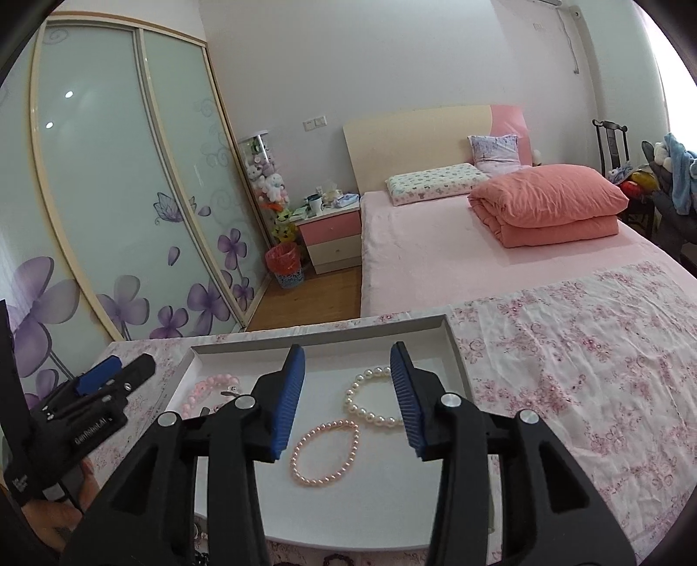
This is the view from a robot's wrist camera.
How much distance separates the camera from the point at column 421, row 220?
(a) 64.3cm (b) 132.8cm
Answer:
b
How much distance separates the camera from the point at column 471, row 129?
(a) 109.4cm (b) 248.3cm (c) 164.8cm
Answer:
c
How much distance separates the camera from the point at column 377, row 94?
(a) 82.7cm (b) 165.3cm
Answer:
b
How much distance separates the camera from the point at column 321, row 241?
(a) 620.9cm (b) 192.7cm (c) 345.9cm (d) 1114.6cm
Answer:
b
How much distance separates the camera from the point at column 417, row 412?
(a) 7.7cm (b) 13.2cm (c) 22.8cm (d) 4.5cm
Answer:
a
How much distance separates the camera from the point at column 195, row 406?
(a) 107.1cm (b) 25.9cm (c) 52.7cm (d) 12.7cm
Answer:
b
